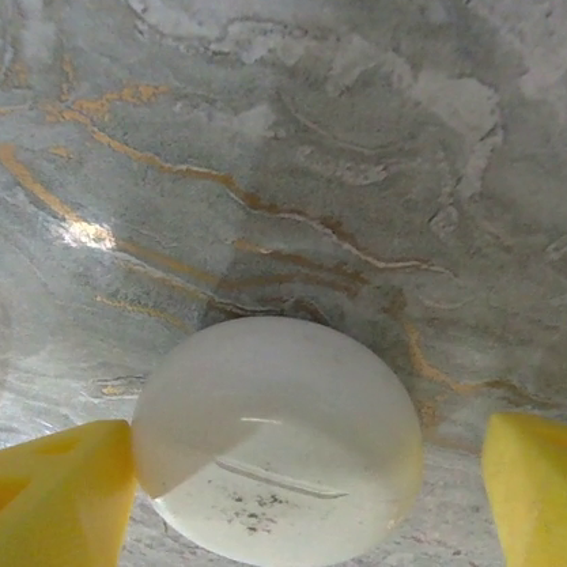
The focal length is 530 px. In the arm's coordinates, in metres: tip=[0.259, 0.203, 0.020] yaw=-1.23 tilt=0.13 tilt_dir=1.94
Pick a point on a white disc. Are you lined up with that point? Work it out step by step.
White disc: pixel (275, 438)
Spot straight below the gripper: (309, 442)
Error right in the image ~ -0.003 m
Error up in the image ~ 0.013 m
Image right, in the arm's axes = (cos(yaw), sin(yaw)) = (cos(-1.23), sin(-1.23)) = (0.334, -0.942)
Image up, in the arm's axes = (-sin(yaw), cos(yaw)) = (0.942, 0.334)
Move = error right * image right + error up * image up = -0.003 * (0.334, -0.942) + 0.013 * (0.942, 0.334) = (0.011, 0.007) m
New position = tip + move = (0.259, 0.203) + (0.011, 0.007) = (0.270, 0.210) m
Distance to move = sqrt(0.011**2 + 0.007**2) = 0.013 m
Lined up (within 0.02 m)? 0.013 < 0.02, so yes
